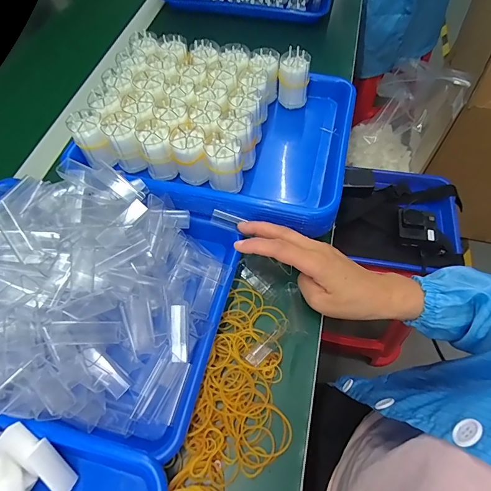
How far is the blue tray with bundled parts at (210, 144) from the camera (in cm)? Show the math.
Edges: (69, 116), (345, 169)
True span ≈ 35.2 cm
Apparent span = √((345 - 69)² + (169 - 116)²) = 281 px
Focal length ≈ 350 px
Distance = focal length × true span / apparent span = 350 × 35.2 / 281 = 43.8 cm
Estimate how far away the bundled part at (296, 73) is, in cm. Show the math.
Edges: (297, 46), (292, 109)
True span ≈ 8.5 cm
Apparent span = √((297 - 292)² + (109 - 46)²) = 63 px
Distance = focal length × true span / apparent span = 350 × 8.5 / 63 = 47.2 cm
